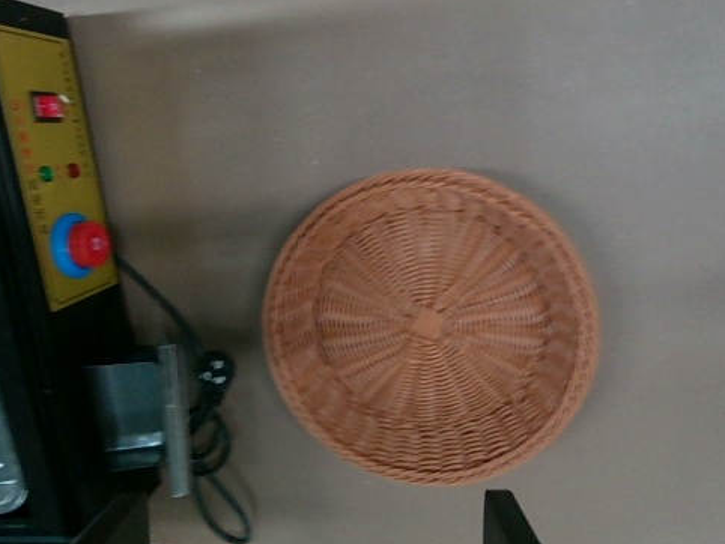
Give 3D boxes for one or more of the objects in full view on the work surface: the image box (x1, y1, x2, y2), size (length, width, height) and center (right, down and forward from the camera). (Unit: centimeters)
round wicker basket: [263, 170, 599, 485], [28.2, 27.9, 5.4], [5.8, 5.0, 53.1] cm

